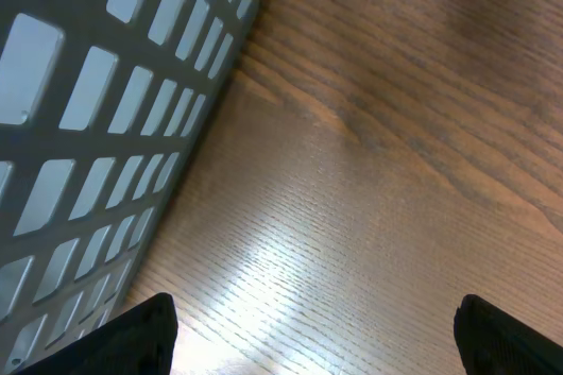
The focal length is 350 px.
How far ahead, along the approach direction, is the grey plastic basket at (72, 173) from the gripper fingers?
3.4 cm.

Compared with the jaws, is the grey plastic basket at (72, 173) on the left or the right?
Left.

